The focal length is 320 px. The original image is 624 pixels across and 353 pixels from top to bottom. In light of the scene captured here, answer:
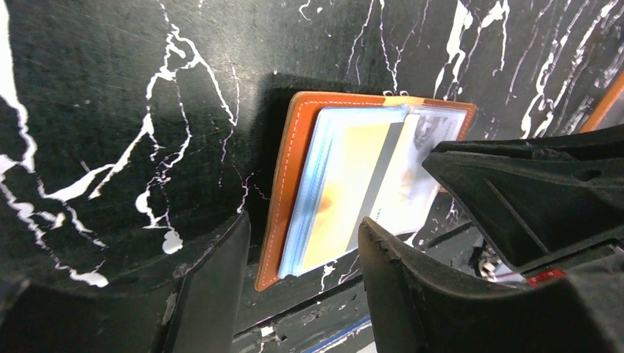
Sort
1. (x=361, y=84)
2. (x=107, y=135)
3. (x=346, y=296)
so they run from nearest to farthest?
1. (x=107, y=135)
2. (x=361, y=84)
3. (x=346, y=296)

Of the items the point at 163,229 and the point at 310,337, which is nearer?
the point at 163,229

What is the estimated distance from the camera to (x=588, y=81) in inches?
12.50

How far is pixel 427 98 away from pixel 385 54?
0.05 m

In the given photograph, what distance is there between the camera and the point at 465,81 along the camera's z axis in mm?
202

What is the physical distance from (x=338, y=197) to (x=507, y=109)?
0.18 metres

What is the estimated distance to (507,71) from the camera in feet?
0.73

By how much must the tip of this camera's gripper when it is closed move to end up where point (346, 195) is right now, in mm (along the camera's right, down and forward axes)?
(23, -9, 19)

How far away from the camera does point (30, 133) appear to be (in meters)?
0.09

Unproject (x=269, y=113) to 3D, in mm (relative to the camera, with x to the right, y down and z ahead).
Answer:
(-16, -28, 136)

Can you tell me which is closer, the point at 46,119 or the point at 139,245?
the point at 46,119

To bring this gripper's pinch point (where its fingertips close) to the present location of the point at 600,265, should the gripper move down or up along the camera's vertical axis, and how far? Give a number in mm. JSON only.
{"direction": "down", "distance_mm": 22}

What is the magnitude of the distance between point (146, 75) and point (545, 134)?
37.7 centimetres

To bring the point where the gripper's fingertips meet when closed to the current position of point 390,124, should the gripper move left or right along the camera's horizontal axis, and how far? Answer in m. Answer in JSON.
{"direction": "right", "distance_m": 0.045}

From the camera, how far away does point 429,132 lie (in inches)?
7.48

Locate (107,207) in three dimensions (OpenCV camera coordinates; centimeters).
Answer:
(-7.4, 1.0, 11.7)

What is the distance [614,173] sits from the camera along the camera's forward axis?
0.13 metres

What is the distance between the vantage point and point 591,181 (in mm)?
138

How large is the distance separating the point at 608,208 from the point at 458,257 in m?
0.25

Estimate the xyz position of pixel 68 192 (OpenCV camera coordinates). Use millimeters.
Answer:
(-81, 4, 108)

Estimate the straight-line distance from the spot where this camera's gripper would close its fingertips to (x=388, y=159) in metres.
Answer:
0.06

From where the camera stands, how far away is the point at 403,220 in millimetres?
228

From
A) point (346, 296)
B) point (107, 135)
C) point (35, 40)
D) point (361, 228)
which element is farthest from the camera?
point (346, 296)

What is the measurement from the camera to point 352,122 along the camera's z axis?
0.469 feet

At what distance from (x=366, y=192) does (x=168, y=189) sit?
0.10m

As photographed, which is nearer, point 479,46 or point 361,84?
point 361,84
